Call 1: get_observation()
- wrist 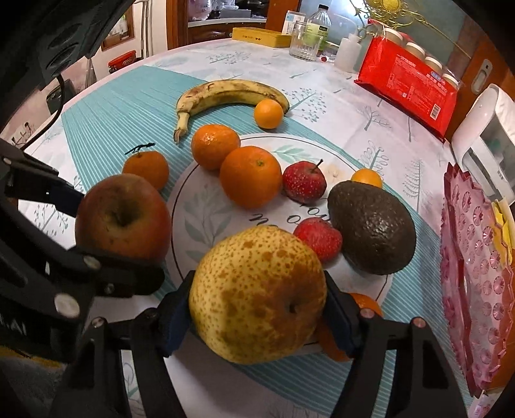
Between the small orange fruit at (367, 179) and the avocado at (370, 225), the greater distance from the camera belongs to the small orange fruit.
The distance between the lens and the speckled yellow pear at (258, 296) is 6.8 cm.
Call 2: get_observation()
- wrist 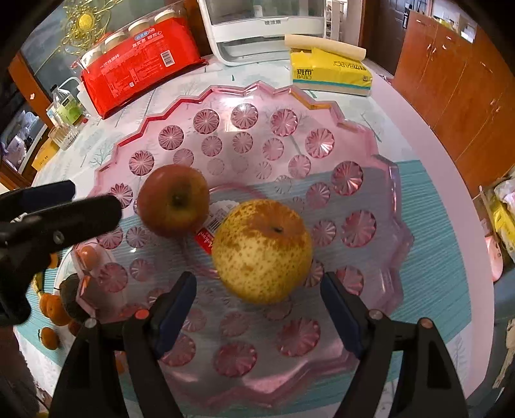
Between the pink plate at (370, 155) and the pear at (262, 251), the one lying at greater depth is the pink plate.
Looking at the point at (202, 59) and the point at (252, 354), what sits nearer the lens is the point at (252, 354).
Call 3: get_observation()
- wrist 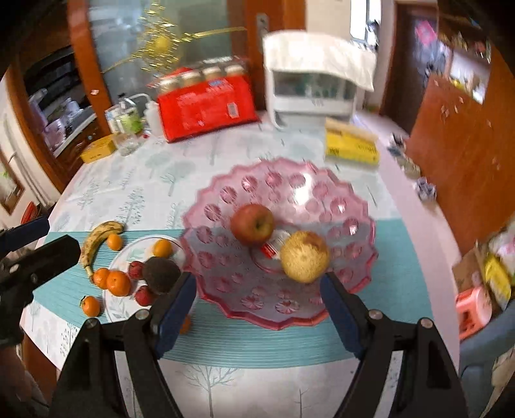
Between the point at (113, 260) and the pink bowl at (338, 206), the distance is 43.1 cm.
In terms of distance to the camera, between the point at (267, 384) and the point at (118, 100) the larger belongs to the point at (118, 100).
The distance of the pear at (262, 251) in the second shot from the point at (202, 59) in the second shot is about 49.9 cm.
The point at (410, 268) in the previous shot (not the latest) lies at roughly 14.7 cm from the camera.
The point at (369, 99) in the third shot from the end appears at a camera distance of 31.6 cm.
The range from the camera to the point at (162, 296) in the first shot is 11.2 cm.
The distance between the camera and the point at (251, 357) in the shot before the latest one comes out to 10.1 cm.
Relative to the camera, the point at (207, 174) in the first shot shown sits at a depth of 16.1 cm.
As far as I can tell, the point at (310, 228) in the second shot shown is 15.9 cm from the camera.
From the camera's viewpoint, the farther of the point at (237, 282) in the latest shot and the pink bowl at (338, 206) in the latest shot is the pink bowl at (338, 206) in the latest shot.
